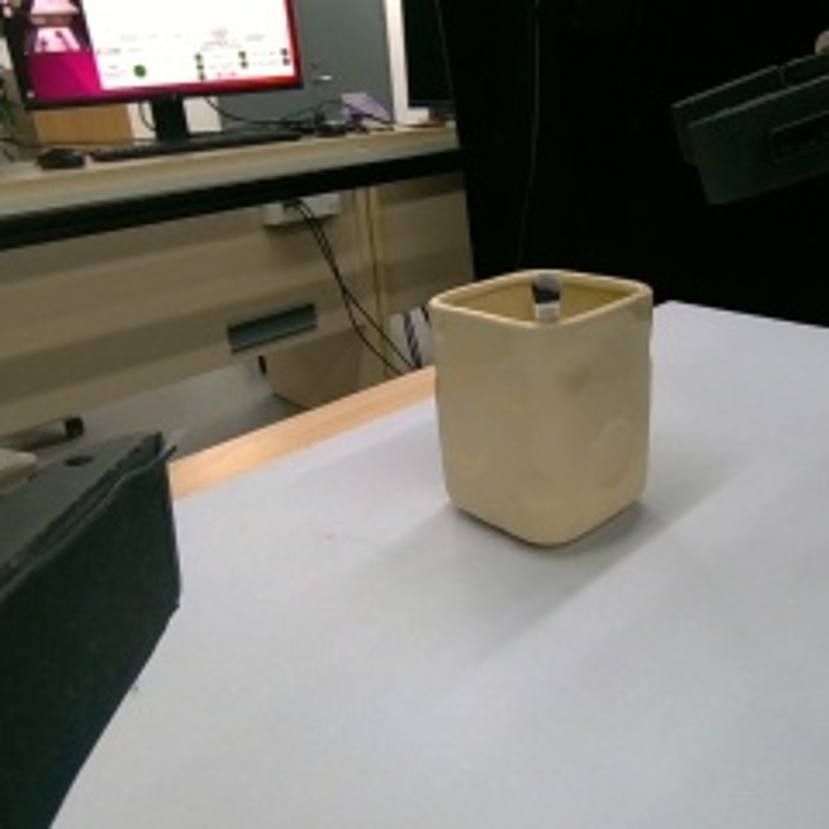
Operator: Test: the cup width greater than 20 centimeters? (yes/no)
Robot: no
Operator: Which would the camera see as farther away: the monitor @ column 153, row 53 or the cup?
Robot: monitor
Operator: Distance of the cup @ column 540, row 364 relative to the monitor @ column 153, row 53? [cm] Just the number.
Robot: 161.2
